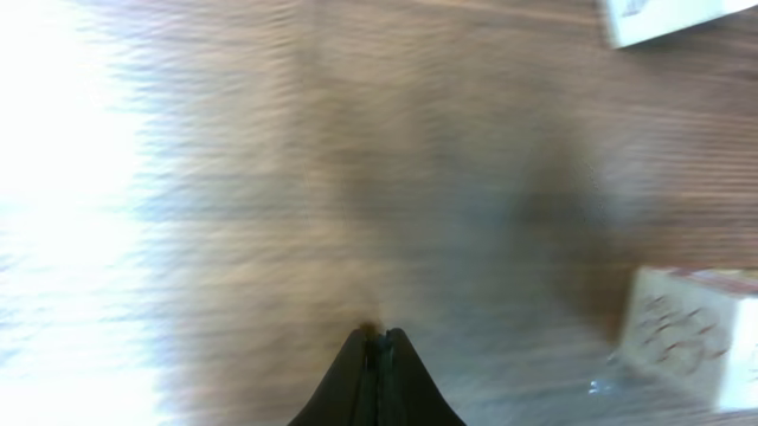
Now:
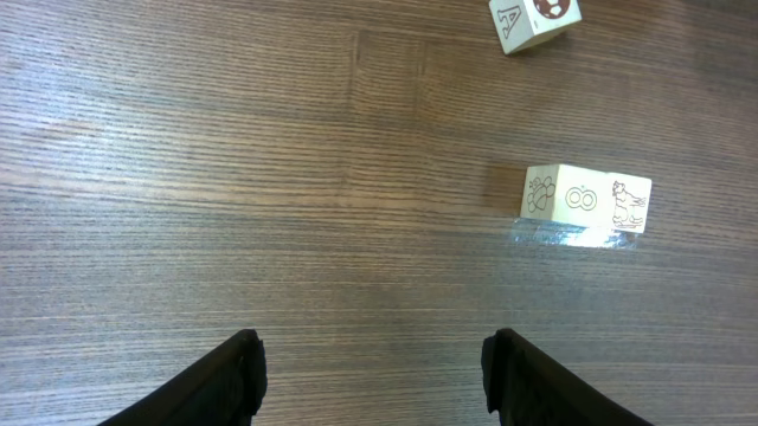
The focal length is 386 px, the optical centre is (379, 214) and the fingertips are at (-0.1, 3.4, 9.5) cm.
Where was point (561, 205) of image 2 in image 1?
[737, 378]
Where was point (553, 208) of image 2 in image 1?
[721, 382]
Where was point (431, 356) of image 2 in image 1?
out of view
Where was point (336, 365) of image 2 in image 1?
out of view
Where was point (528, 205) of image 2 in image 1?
[644, 342]
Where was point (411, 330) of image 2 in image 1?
out of view
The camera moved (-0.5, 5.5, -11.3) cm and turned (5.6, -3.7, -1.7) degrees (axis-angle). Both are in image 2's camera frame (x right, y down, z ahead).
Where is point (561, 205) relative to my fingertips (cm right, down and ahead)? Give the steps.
In image 1: (737, 378)
Lens distortion: small
Corrected for the turn = (737, 378) rotated by (-5.6, 3.7, 1.7) degrees = (801, 450)
Shift in y = 450 - 205 = 245 px
Pixels from centre = 450 - 214 = 236 px
Depth = (focal length · move down - pixels from centre · move ahead) / shift = (386 · 5.5 - 236 · (-11.3)) / 245 = (2123 - (-2666.8)) / 245 = 4789.8 / 245 = 19.6 cm
Right of the camera = (x - centre x) · depth / focal length = (561 - 379) · 19.6 / 386 = 9.2 cm
Down from the camera = (y - centre y) · depth / focal length = (205 - 214) · 19.6 / 386 = -0.5 cm
Offset = (right, down, depth) - fingertips = (9.2, -0.5, 19.6) - (-0.1, 3.4, 9.5) = (9.3, -3.9, 10.1) cm
Between the fingers? no
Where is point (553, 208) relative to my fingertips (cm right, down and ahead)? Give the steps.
In image 1: (721, 382)
Lens distortion: small
Corrected for the turn = (721, 382) rotated by (-5.6, 3.7, 1.7) degrees = (782, 454)
Shift in y = 454 - 208 = 246 px
Pixels from centre = 454 - 214 = 240 px
Depth = (focal length · move down - pixels from centre · move ahead) / shift = (386 · 5.5 - 240 · (-11.3)) / 246 = (2123 - (-2712)) / 246 = 4835 / 246 = 19.7 cm
Right of the camera = (x - centre x) · depth / focal length = (553 - 379) · 19.7 / 386 = 8.9 cm
Down from the camera = (y - centre y) · depth / focal length = (208 - 214) · 19.7 / 386 = -0.3 cm
Offset = (right, down, depth) - fingertips = (8.9, -0.3, 19.7) - (-0.1, 3.4, 9.5) = (9.0, -3.7, 10.2) cm
Between the fingers? no
